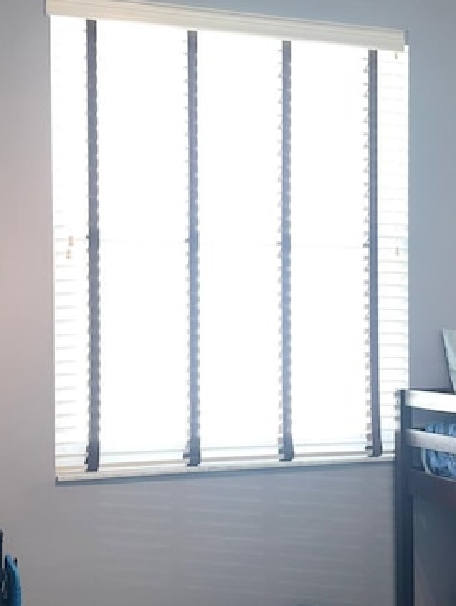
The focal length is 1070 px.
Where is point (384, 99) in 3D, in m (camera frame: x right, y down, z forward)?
(0.53, -0.69, 3.64)

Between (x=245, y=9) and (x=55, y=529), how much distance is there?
1.73 meters

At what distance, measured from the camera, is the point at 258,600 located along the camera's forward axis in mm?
3403

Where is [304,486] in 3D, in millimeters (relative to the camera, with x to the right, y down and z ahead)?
(251, 600, 3478)

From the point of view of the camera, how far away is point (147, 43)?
334cm

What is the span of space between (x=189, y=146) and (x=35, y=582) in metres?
1.41

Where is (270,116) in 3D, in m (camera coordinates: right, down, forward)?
(0.14, -0.61, 3.48)

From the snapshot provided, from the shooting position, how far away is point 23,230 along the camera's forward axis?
317 cm

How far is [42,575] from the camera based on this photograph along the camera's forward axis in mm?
3165

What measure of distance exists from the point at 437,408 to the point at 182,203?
1.04 meters

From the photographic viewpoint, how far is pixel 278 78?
11.5 feet

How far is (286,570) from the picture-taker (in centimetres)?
344

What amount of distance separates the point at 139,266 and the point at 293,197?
22.2 inches

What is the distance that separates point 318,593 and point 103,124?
166 cm

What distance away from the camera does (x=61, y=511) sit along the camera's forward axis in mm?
3193

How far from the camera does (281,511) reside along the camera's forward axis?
3444 mm

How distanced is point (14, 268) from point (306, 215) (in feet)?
3.19

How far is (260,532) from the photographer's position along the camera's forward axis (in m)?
3.41
